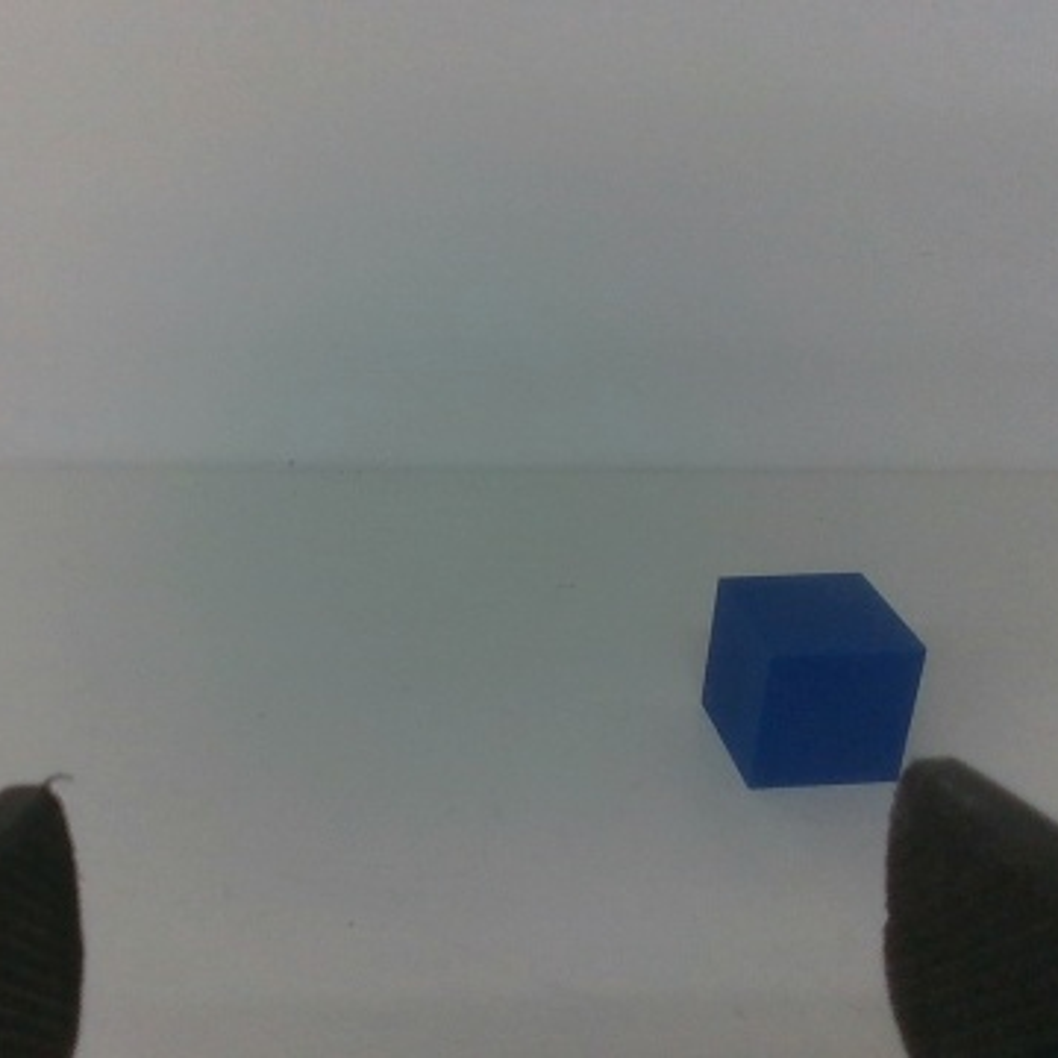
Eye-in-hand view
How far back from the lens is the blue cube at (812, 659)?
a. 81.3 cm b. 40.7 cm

b.

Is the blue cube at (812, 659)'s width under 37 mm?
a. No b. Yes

a.

